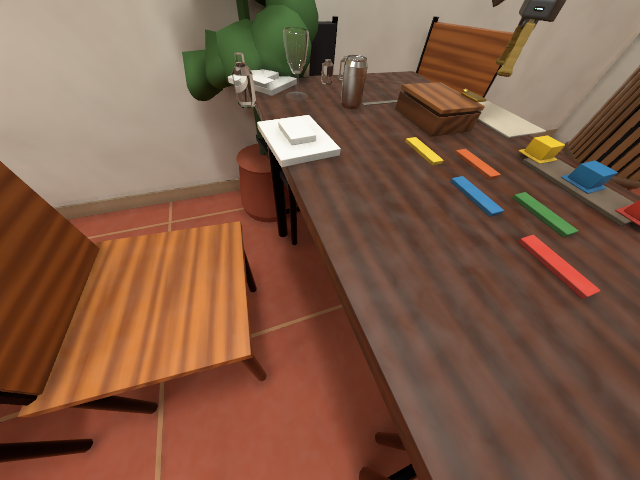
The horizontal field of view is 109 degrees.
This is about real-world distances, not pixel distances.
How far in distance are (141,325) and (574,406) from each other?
30.48 inches

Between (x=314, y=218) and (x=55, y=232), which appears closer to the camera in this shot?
(x=314, y=218)

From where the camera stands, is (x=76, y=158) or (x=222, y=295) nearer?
(x=222, y=295)

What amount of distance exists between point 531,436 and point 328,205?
37.2 cm

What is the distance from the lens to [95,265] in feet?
2.152

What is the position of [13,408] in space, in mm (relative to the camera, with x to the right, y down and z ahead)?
(-1057, 581, 792)

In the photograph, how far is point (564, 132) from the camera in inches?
90.66

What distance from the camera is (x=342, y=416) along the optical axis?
0.832m

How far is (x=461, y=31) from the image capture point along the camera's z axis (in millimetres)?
1139

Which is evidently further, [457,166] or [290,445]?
[290,445]

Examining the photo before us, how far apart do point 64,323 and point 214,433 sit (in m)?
0.576

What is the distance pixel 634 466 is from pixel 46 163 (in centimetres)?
193.1

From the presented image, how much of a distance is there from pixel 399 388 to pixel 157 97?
1431mm

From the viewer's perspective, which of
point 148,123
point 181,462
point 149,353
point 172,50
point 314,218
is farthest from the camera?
point 148,123

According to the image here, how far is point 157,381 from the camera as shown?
50.3 centimetres

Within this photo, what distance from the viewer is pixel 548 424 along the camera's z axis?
0.231 metres

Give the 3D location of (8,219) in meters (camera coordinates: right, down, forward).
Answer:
(-0.624, -0.041, 0.460)

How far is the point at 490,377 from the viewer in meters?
0.255

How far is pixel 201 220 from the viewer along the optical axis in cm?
138.6

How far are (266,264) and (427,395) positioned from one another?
1.055 m

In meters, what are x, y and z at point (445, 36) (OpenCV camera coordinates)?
(0.641, -1.040, 1.174)

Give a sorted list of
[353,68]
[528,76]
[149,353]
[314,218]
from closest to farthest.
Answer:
[314,218], [149,353], [353,68], [528,76]

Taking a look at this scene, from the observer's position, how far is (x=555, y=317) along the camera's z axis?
0.305 metres
